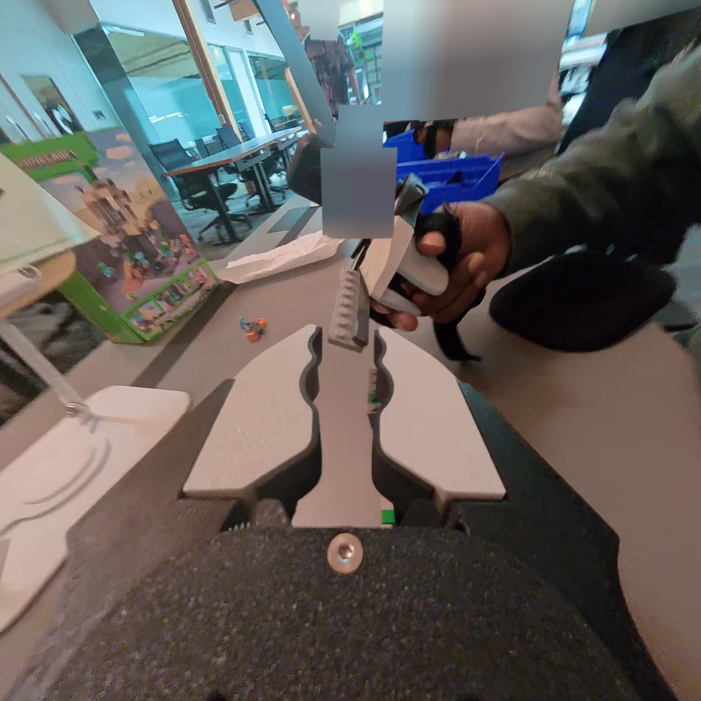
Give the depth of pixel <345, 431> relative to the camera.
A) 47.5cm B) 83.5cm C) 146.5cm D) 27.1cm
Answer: D
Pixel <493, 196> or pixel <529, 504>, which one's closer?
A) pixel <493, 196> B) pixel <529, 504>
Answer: B
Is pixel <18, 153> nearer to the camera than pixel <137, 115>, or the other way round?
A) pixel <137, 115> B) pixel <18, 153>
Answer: B
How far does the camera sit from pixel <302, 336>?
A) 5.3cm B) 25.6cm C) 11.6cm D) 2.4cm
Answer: C
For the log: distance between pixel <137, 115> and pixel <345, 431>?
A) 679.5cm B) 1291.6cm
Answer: A
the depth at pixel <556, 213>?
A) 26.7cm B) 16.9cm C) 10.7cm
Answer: A
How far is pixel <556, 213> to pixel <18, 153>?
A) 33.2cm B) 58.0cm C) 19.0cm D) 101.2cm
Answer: B
